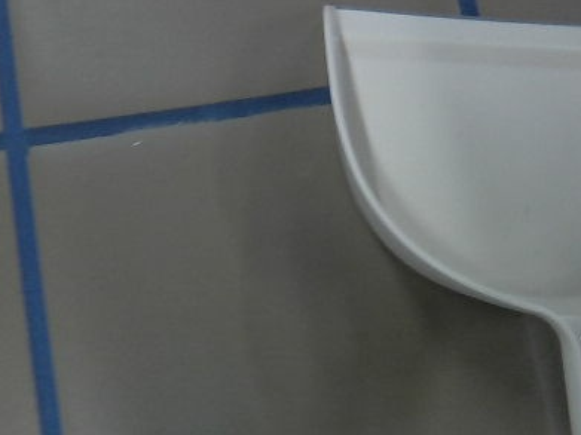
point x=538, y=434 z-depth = 0.329 metres
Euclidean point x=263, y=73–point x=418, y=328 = 0.156 metres
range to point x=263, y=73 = 0.372 metres
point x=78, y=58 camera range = 0.372 metres
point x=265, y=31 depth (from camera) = 0.377 metres
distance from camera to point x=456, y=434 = 0.329 metres
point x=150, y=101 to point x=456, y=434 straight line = 0.230 metres
